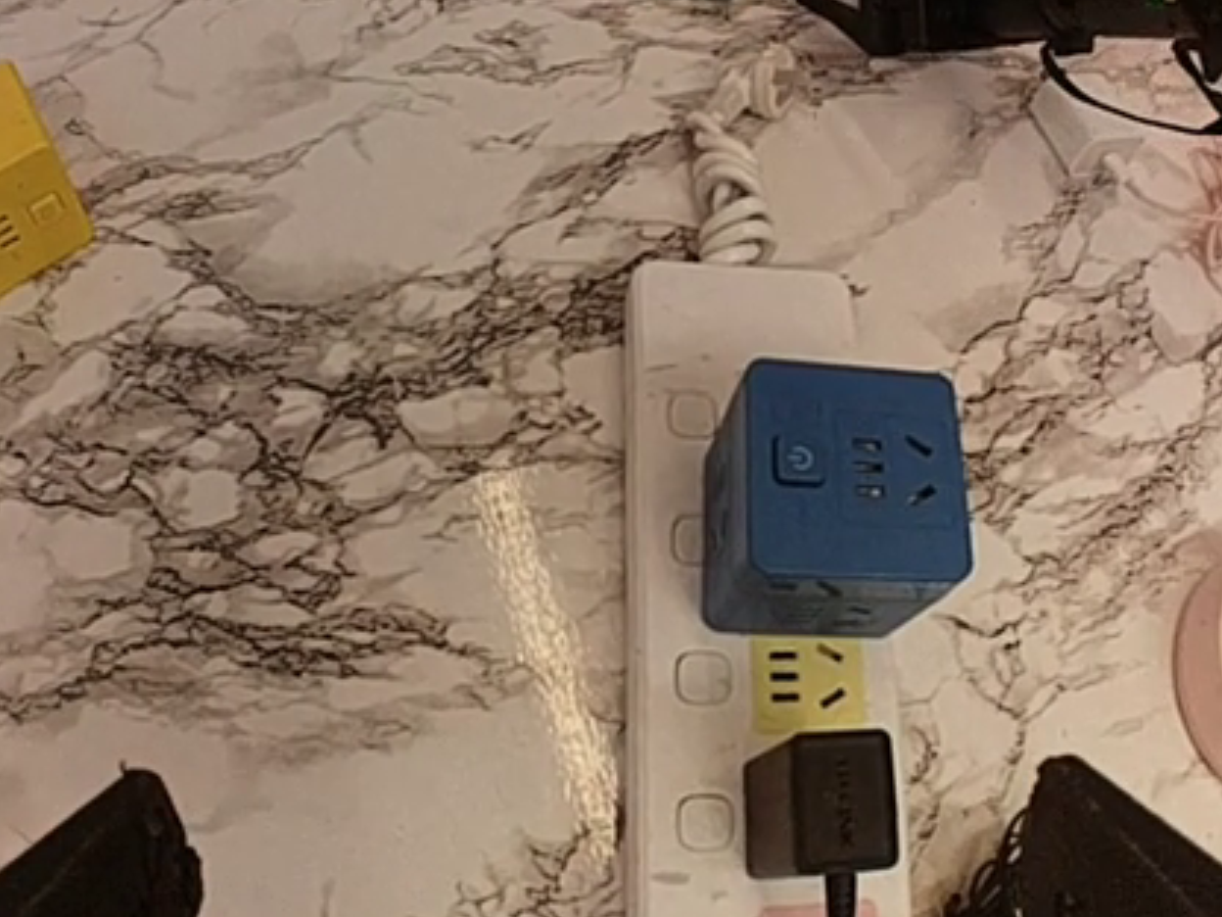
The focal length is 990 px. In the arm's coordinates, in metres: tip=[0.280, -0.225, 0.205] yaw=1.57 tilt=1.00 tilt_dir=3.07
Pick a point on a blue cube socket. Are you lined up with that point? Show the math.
Blue cube socket: pixel (841, 533)
Spot straight below the gripper: (532, 867)
Offset right in the picture ≈ 0.070 m
Offset up in the picture ≈ 0.075 m
Picture right, in the arm's axes = (cos(yaw), sin(yaw)) = (cos(1.57), sin(1.57)) = (0.001, 1.000)
Picture up, in the arm's axes = (-sin(yaw), cos(yaw)) = (-1.000, 0.001)
Move = offset right × picture right + offset up × picture up = 0.070 × (0.001, 1.000) + 0.075 × (-1.000, 0.001) = (-0.075, 0.070) m
Goal = tip + move = (0.280, -0.225) + (-0.075, 0.070) = (0.205, -0.155) m
Length of the move = √((-0.075)² + 0.070²) = 0.103 m
Lined up (within 0.02 m)? 0.103 ≥ 0.02, so no
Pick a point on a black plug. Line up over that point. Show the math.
Black plug: pixel (821, 792)
Spot straight below the gripper: (532, 867)
Offset right in the picture ≈ 0.064 m
Offset up in the picture ≈ 0.014 m
Picture right, in the arm's axes = (cos(yaw), sin(yaw)) = (cos(1.57), sin(1.57)) = (0.001, 1.000)
Picture up, in the arm's axes = (-sin(yaw), cos(yaw)) = (-1.000, 0.001)
Move = offset right × picture right + offset up × picture up = 0.064 × (0.001, 1.000) + 0.014 × (-1.000, 0.001) = (-0.014, 0.064) m
Goal = tip + move = (0.280, -0.225) + (-0.014, 0.064) = (0.266, -0.161) m
Length of the move = √((-0.014)² + 0.064²) = 0.066 m
Already lined up (within 0.02 m)? 0.066 ≥ 0.02, so no
